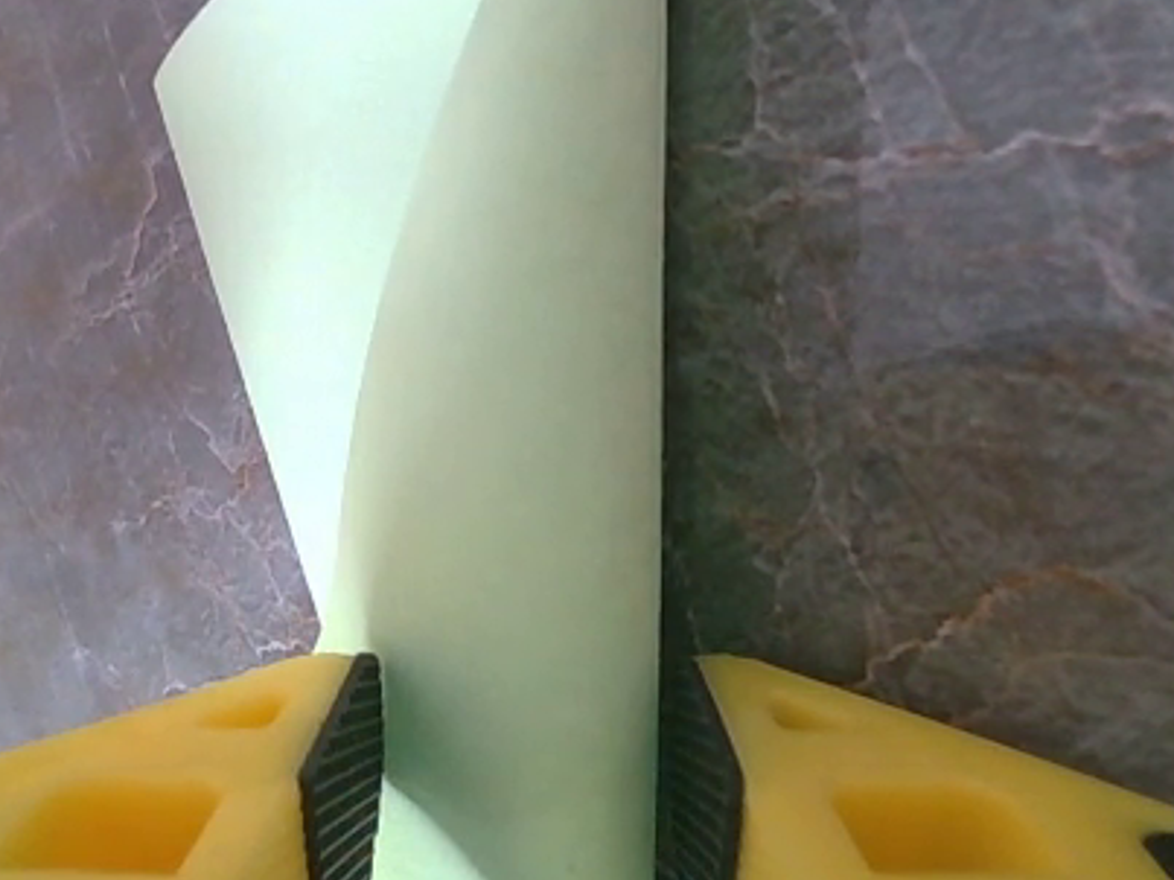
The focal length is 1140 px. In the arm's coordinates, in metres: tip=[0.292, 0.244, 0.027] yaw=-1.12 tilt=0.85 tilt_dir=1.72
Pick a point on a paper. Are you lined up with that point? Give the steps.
Paper: pixel (487, 231)
Spot straight below the gripper: (529, 704)
Gap right in the picture ≈ 0.001 m
Gap up in the picture ≈ 0.039 m
Picture right, in the arm's axes = (cos(yaw), sin(yaw)) = (cos(-1.12), sin(-1.12)) = (0.436, -0.900)
Picture up, in the arm's axes = (-sin(yaw), cos(yaw)) = (0.900, 0.436)
Move = gap right × picture right + gap up × picture up = 0.001 × (0.436, -0.900) + 0.039 × (0.900, 0.436) = (0.036, 0.016) m
Goal = tip + move = (0.292, 0.244) + (0.036, 0.016) = (0.328, 0.260) m
Length of the move = √(0.036² + 0.016²) = 0.039 m
Lined up (within 0.02 m)? 0.039 ≥ 0.02, so no
